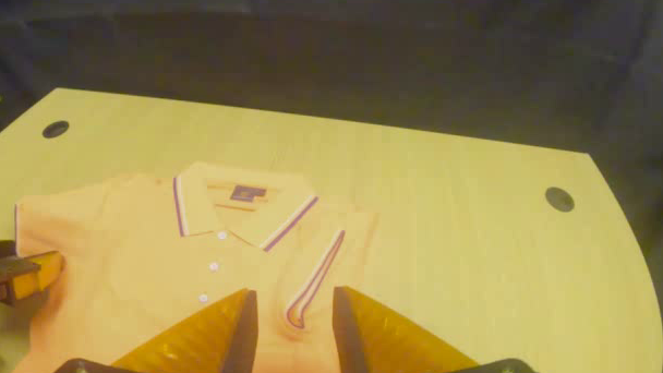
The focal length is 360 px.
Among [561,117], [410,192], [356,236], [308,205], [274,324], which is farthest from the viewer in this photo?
[561,117]

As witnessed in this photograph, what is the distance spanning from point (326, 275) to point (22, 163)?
51.0 centimetres

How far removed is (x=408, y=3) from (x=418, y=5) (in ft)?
0.049

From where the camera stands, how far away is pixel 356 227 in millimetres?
375

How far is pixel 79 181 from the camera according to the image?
393mm

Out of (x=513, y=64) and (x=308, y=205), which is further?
(x=513, y=64)

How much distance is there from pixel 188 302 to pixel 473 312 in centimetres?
27.7

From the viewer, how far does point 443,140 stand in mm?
548

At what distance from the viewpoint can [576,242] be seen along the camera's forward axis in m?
0.385

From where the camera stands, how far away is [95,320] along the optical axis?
25.0 cm

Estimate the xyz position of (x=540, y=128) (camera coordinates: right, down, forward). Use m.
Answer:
(0.380, -0.104, 0.543)

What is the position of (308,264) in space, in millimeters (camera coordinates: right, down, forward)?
(-21, 87, 332)

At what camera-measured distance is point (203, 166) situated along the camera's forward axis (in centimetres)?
43.4

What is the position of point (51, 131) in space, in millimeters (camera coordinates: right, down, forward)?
(-494, -94, 467)

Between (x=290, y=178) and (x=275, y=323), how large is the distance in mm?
212

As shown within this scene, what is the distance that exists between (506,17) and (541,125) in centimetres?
23.0

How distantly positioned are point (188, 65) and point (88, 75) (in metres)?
0.259

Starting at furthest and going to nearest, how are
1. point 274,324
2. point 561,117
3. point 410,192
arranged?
point 561,117, point 410,192, point 274,324

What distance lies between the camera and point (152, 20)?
475 millimetres

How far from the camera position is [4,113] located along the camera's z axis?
2.214 ft

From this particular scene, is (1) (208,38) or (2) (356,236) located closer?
(2) (356,236)

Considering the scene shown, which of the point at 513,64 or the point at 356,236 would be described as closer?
the point at 356,236

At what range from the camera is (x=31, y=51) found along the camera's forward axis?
1.733 ft
